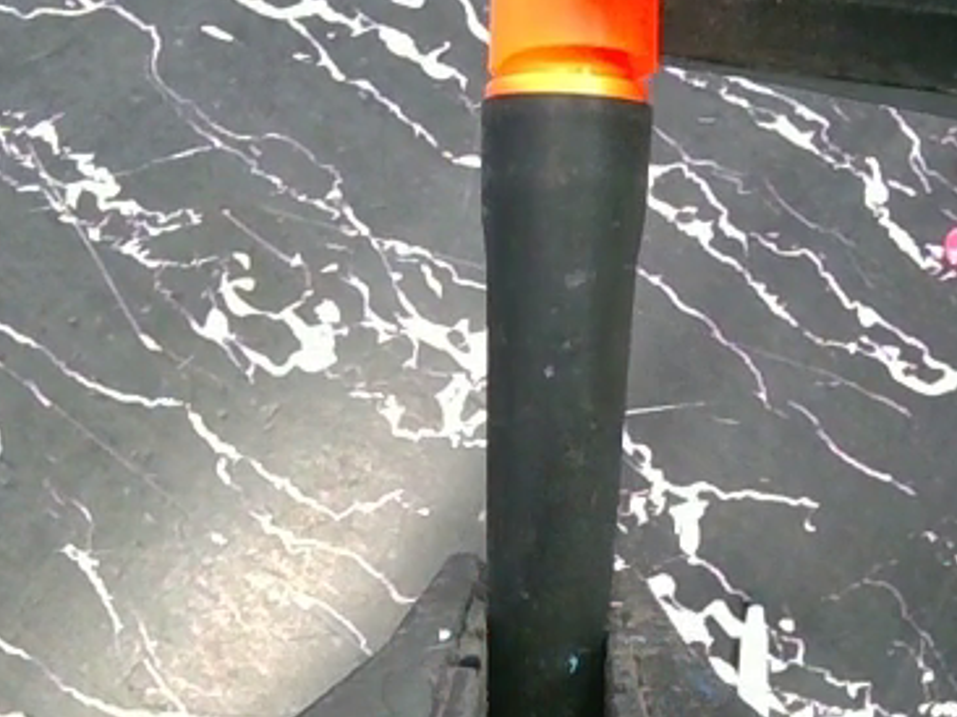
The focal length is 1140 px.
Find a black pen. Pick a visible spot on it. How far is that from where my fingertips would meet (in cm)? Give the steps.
Where the fingertips would meet: at (547, 585), depth ≈ 14.9 cm
Black pen: at (563, 391), depth ≈ 10.7 cm
Ahead = object depth - fingertip depth = 10.7 - 14.9 = -4.2 cm
Right of the fingertips ≈ 0.2 cm
Down from the fingertips ≈ -2.3 cm
Distance = √(ahead² + right² + down²) = √((-4.2)² + 0.2² + (-2.3)²) = 4.8 cm
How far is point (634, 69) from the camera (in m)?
0.10
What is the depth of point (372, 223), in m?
0.36
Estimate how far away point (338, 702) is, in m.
0.10
